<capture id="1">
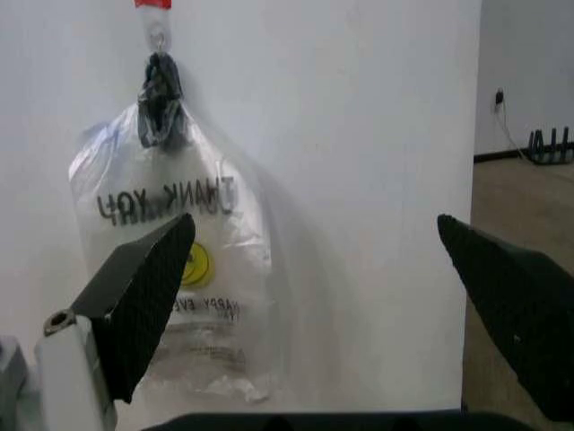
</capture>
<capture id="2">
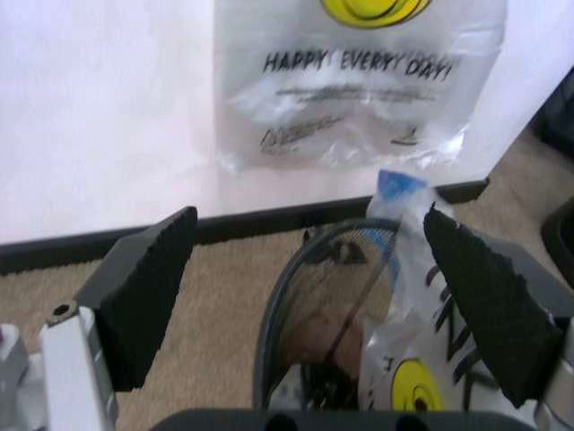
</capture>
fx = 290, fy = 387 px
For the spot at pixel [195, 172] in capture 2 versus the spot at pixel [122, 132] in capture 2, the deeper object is the spot at pixel [195, 172] in capture 2.
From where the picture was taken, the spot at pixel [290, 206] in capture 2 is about 54 centimetres away.
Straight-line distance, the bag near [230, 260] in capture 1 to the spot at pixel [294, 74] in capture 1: 25 centimetres.
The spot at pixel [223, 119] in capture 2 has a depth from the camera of 31 centimetres.
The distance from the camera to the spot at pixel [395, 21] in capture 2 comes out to 30 centimetres.
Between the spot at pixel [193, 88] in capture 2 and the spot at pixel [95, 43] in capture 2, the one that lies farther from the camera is the spot at pixel [193, 88] in capture 2.
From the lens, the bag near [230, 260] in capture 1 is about 46 centimetres away.
